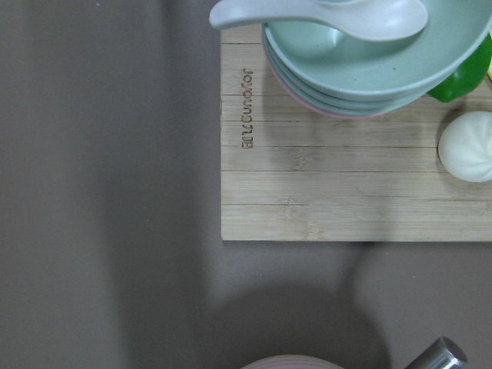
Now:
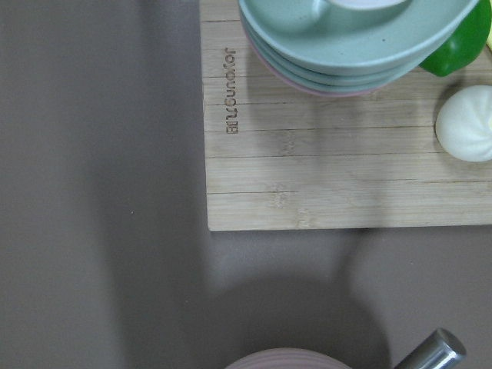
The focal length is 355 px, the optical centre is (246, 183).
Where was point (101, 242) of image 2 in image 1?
[117, 248]
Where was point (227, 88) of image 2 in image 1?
[244, 105]
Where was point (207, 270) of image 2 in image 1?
[218, 278]
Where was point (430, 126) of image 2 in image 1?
[433, 147]
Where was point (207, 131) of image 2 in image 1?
[223, 146]
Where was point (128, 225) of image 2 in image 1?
[144, 232]
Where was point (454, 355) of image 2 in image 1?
[456, 361]
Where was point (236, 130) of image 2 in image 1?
[251, 145]
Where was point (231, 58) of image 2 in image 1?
[249, 78]
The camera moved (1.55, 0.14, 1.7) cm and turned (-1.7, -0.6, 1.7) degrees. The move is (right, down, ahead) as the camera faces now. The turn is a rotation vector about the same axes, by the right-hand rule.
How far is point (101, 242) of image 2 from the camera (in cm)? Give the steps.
In image 1: (117, 248)
Lens distortion: small
With the camera's turn undone = (117, 248) rotated by (1.7, 0.6, -1.7) degrees = (124, 241)
Shift in x = 124 - 101 = 23 px
Pixels from centre = 124 - 246 = -122 px
Depth = (focal length × move right - pixels from centre × move ahead) / shift = (355 × 1.55 - (-122) × 1.7) / 23 = (550.25 - (-207.4)) / 23 = 757.65 / 23 = 32.9 cm
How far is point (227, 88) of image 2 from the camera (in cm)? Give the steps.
In image 1: (244, 105)
Lens distortion: small
With the camera's turn undone = (244, 105) rotated by (1.7, 0.6, -1.7) degrees = (245, 94)
Shift in x = 245 - 227 = 18 px
Pixels from centre = 245 - 246 = -1 px
Depth = (focal length × move right - pixels from centre × move ahead) / shift = (355 × 1.55 - (-1) × 1.7) / 18 = (550.25 - (-1.7)) / 18 = 551.95 / 18 = 30.7 cm
